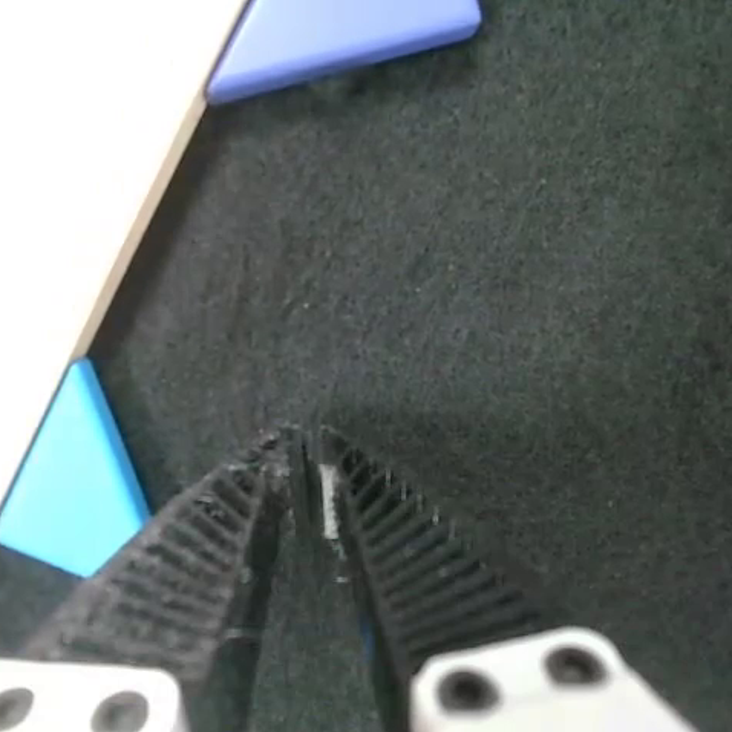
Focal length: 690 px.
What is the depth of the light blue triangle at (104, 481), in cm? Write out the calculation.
Real size ~ 2.2 cm
Edges: (31, 446), (145, 501)
Apparent size = sqrt((145 - 31)**2 + (501 - 446)**2) = 127 px
Depth = focal length * real size / apparent size = 690 * 2.2 / 127 = 12.0 cm
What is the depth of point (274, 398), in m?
0.132
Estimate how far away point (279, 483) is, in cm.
11.4
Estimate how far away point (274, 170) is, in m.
0.128
